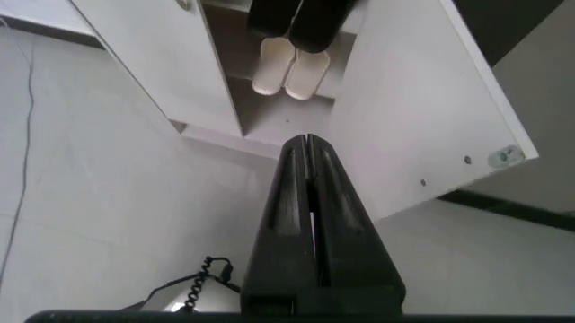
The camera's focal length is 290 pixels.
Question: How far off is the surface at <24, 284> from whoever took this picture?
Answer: 97.3 cm

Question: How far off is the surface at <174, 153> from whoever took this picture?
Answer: 106.3 cm

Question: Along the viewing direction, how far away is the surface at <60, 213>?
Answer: 102.9 cm

